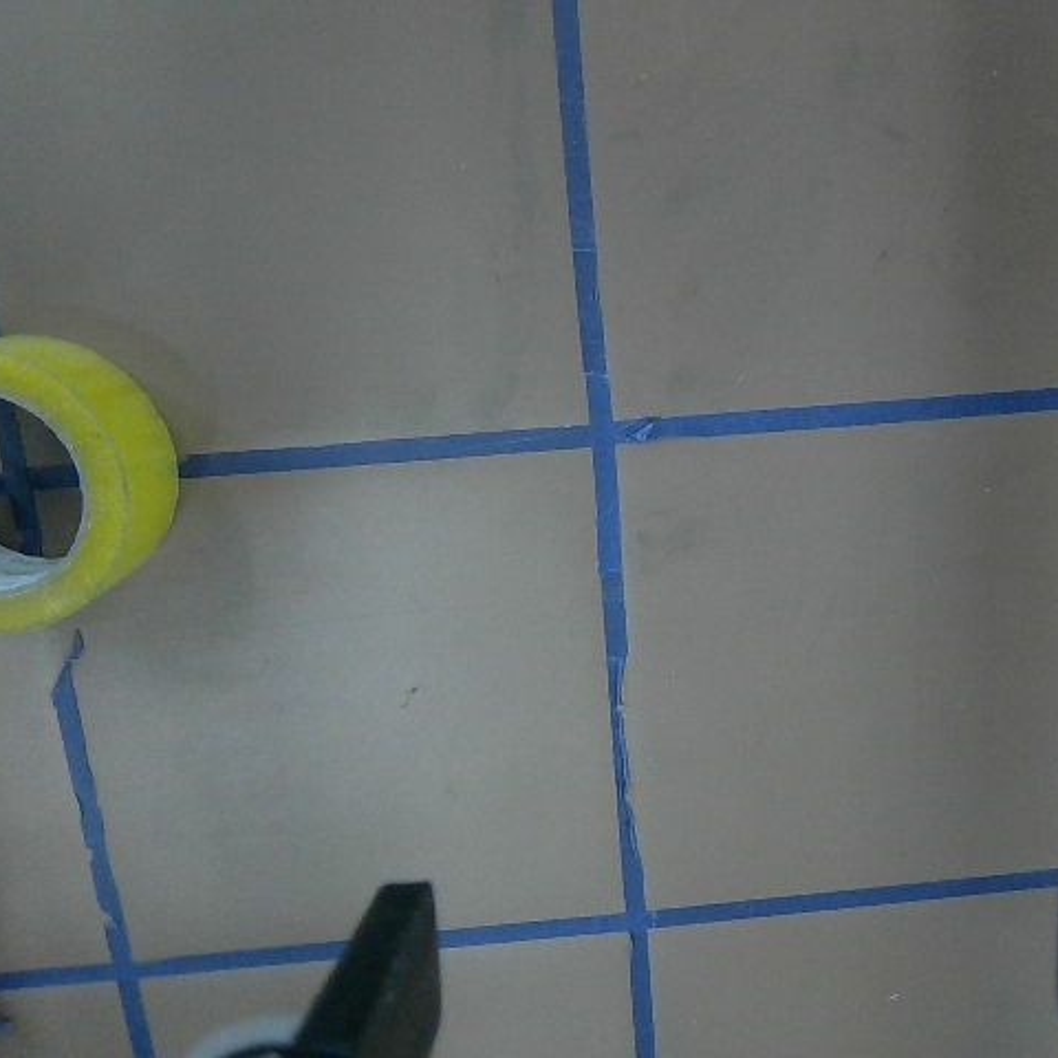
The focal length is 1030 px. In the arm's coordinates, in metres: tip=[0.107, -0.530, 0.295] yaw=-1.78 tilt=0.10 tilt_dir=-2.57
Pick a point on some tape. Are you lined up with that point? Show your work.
Tape: pixel (95, 408)
Spot straight below the gripper: (647, 540)
Offset right in the image ~ -0.208 m
Offset up in the image ~ 0.067 m
Image right, in the arm's axes = (cos(yaw), sin(yaw)) = (cos(-1.78), sin(-1.78)) = (-0.208, -0.978)
Image up, in the arm's axes = (-sin(yaw), cos(yaw)) = (0.978, -0.208)
Move = offset right * image right + offset up * image up = -0.208 * (-0.208, -0.978) + 0.067 * (0.978, -0.208) = (0.109, 0.189) m
Target = tip + move = (0.107, -0.530) + (0.109, 0.189) = (0.216, -0.341) m
Length of the move = sqrt(0.109**2 + 0.189**2) = 0.218 m
Lined up (within 0.02 m)? 0.218 >= 0.02, so no
